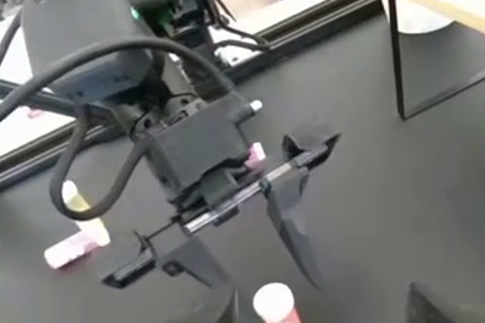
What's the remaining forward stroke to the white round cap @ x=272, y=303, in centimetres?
~17.8 cm
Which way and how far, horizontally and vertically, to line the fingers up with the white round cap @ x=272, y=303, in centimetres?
left by 1.4 cm and down by 10.6 cm
